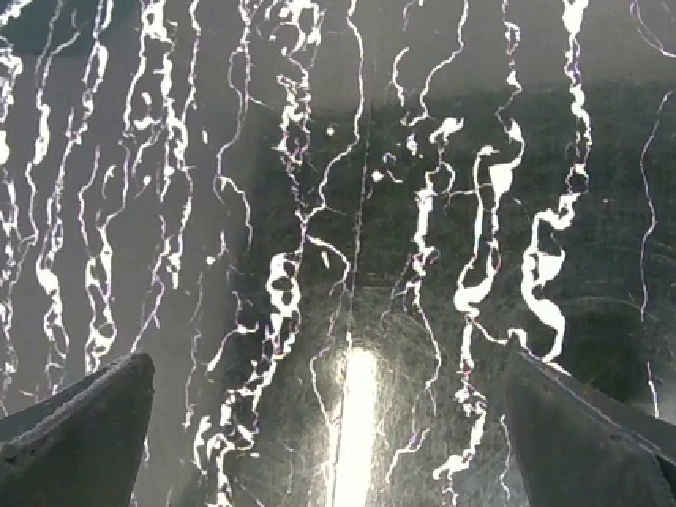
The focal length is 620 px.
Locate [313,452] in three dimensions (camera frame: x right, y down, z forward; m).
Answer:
(-0.016, 0.130, 0.396)

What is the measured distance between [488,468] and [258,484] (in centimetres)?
15.4

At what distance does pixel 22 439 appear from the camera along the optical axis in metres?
0.091

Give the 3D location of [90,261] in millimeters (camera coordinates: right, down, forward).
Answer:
(-197, 6, 492)

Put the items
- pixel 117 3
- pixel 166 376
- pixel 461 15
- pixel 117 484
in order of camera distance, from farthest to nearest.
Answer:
pixel 117 3
pixel 166 376
pixel 461 15
pixel 117 484

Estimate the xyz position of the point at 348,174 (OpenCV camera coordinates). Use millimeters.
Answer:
(7, -53, 421)

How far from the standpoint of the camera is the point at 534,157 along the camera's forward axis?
37.7 cm

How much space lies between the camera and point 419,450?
372 mm

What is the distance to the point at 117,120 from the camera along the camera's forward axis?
506 millimetres

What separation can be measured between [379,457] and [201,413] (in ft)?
0.441

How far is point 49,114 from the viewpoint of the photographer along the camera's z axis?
53.6 centimetres

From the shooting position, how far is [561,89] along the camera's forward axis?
1.241ft

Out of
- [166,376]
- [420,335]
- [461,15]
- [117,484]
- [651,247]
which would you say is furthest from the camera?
[166,376]

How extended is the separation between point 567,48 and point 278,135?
197mm

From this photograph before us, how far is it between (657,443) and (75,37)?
56.8 centimetres

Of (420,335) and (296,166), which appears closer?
(420,335)

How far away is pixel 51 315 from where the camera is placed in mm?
498

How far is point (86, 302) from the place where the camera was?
487 millimetres

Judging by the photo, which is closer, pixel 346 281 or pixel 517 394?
pixel 517 394

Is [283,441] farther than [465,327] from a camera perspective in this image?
Yes

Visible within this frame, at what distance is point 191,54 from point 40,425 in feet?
1.431

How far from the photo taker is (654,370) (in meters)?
0.333

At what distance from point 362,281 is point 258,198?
101mm
